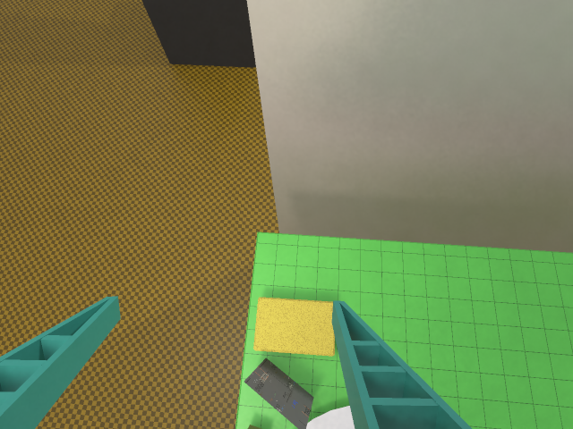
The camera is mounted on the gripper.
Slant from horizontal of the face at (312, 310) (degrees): 0
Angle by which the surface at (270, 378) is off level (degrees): 76
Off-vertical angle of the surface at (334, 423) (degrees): 72
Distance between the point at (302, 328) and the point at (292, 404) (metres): 0.081
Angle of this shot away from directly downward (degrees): 21
